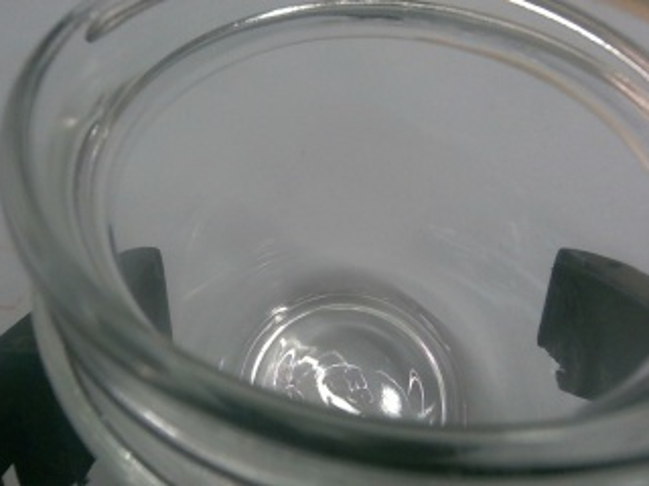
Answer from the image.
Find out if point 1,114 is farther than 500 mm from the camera no
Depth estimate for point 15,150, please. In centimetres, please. It's about 18.4 cm away.
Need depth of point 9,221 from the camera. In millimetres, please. Estimated at 162 mm.
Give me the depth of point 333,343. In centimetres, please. Its depth is about 13.8 cm.
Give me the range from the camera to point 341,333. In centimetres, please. Depth: 14.2 cm.
